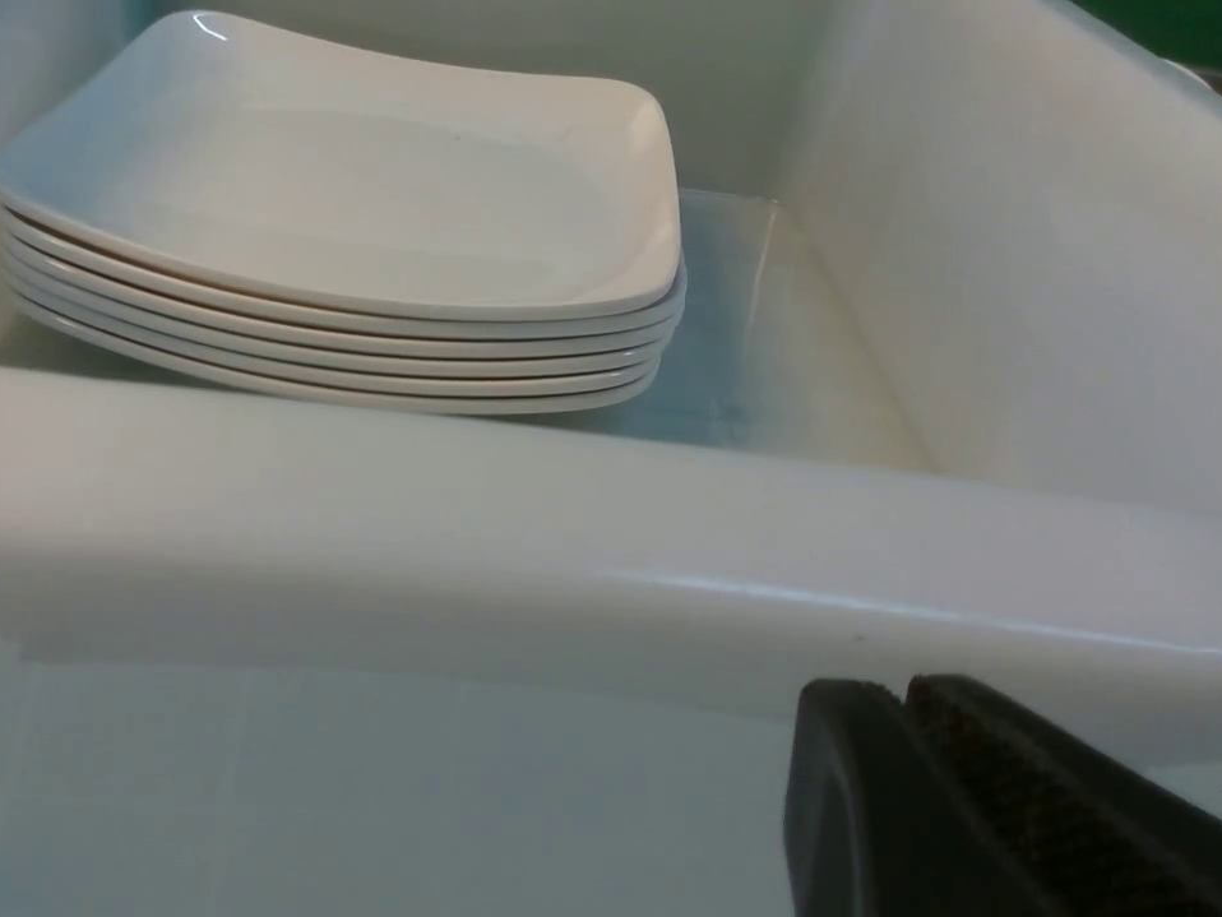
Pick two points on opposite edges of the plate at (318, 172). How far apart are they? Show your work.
Actual size ≈ 23.3 cm
Opposite edges: (40, 119), (679, 229)
Size in pixels = sqrt((679 - 40)^2 + (229 - 119)^2) = 648 px
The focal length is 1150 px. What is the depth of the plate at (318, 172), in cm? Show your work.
Distance from the camera = focal length * actual size / size in pixels = 1150 * 23.3 / 648 = 41.4 cm
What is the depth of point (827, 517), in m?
0.141
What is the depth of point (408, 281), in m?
0.376
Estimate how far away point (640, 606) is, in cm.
13.0
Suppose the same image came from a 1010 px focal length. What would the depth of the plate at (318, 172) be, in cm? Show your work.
Distance from the camera = focal length * actual size / size in pixels = 1010 * 23.3 / 648 = 36.3 cm
